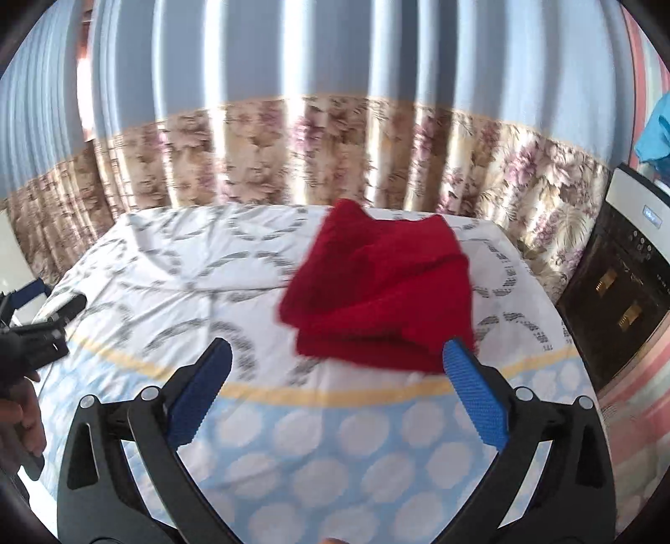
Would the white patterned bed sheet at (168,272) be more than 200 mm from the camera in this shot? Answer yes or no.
Yes

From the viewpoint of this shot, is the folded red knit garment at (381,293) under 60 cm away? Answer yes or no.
Yes

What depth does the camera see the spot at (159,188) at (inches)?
31.1 in.

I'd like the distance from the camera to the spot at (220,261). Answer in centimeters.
About 41.1 cm.

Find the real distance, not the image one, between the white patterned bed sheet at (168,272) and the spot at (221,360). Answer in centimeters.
Close to 37.5 cm.

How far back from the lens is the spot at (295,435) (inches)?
Roughly 8.0 in from the viewpoint.

